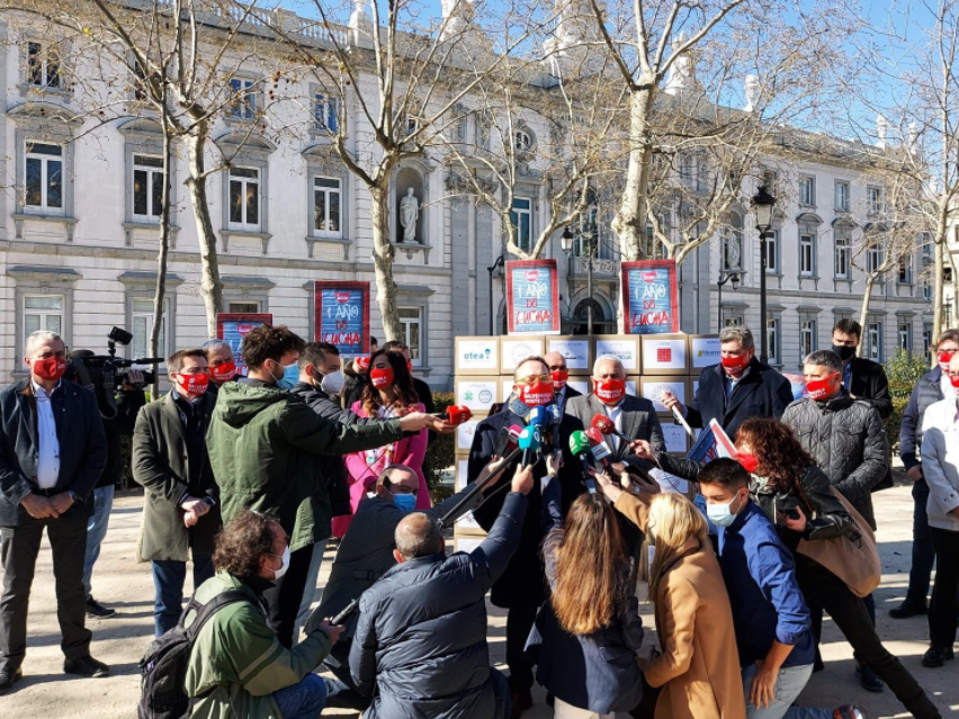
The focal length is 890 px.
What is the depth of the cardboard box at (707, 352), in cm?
719.1
